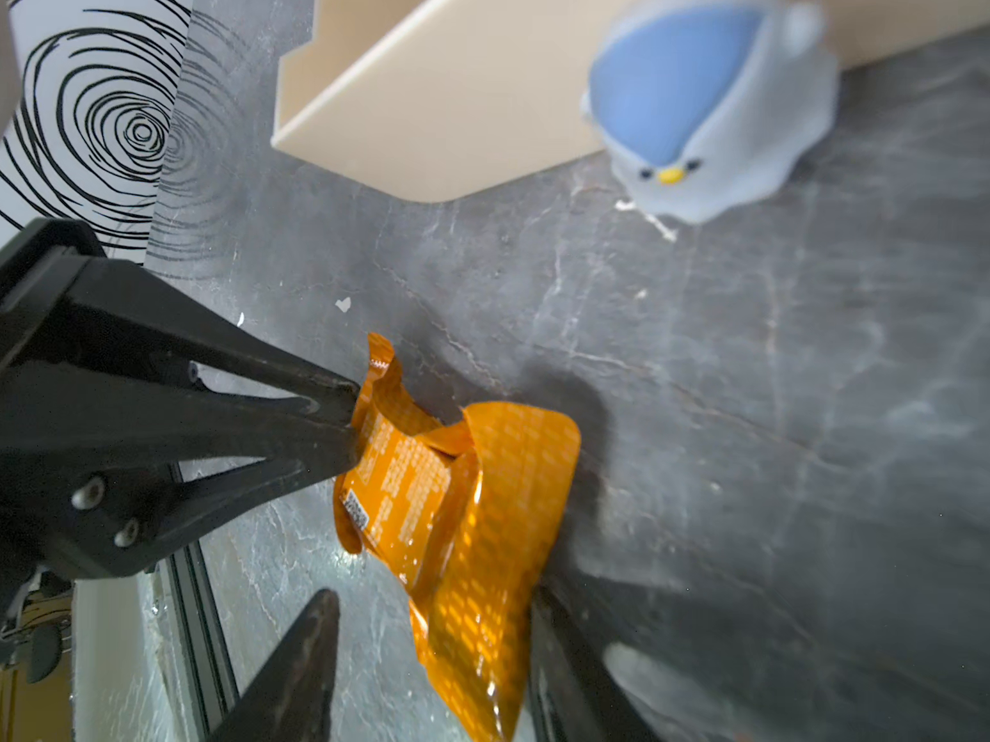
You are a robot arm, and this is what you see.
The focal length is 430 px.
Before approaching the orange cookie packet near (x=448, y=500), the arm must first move 0.3 centimetres right and 1.8 centimetres up.
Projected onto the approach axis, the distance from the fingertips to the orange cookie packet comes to 1.0 centimetres.
